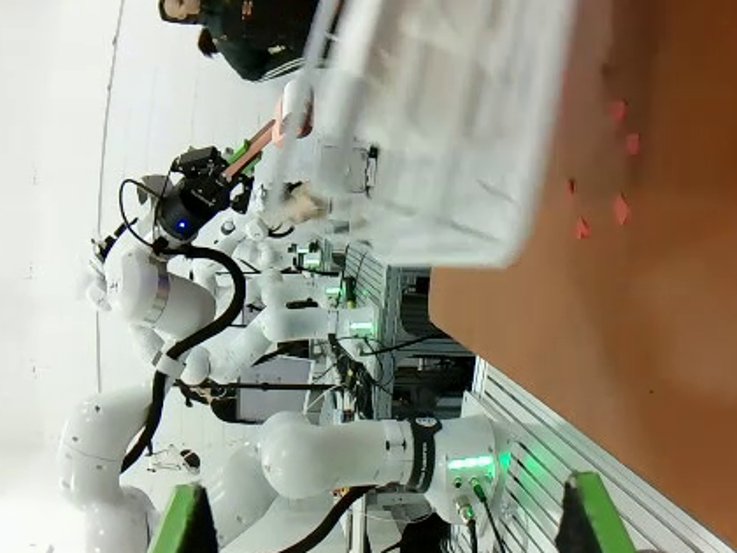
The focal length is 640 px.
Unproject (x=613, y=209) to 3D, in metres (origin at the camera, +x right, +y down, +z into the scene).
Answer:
(0.252, -0.072, 0.622)

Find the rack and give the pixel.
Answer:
(448, 78)

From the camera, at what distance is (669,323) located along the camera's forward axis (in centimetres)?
51.3

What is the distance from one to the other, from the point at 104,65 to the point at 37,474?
2.890 meters

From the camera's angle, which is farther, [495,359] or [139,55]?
[139,55]

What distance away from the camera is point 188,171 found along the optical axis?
94.5 cm

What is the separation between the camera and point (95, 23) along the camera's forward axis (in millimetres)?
3948

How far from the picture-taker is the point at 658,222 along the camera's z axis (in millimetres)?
538

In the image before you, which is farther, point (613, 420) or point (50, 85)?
point (50, 85)

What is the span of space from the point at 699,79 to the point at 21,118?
14.788ft

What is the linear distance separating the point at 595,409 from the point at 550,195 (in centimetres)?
28.2

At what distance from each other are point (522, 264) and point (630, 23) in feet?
1.193

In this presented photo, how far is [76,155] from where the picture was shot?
4.062 metres

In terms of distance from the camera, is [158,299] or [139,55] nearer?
[158,299]

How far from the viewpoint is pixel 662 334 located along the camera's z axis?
0.521m

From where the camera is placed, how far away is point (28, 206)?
4.040 meters

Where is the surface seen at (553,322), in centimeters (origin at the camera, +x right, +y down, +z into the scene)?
(22.2, 5.3, 74.0)

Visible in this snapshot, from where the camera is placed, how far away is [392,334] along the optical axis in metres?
2.183
